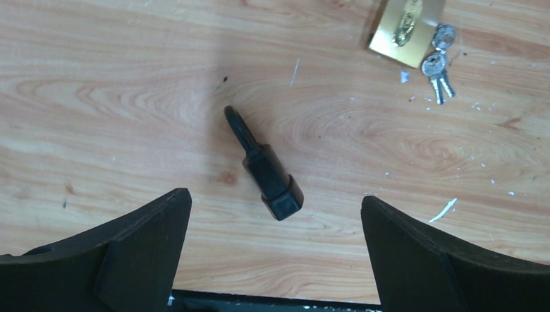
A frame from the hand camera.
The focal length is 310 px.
(1) Which one is closer to the lens, the point at [338, 82] or the point at [367, 229], in this image?
Solution: The point at [367, 229]
(2) Work out how far the point at [422, 141] is from the camera's viewpoint.
Solution: 0.273 m
(3) Estimate the real-world distance between the point at [451, 121] and the point at [431, 114].
Solution: 0.021 m
(4) How far into the scene is the point at [451, 121], counting from the camera?
Solution: 0.271 m
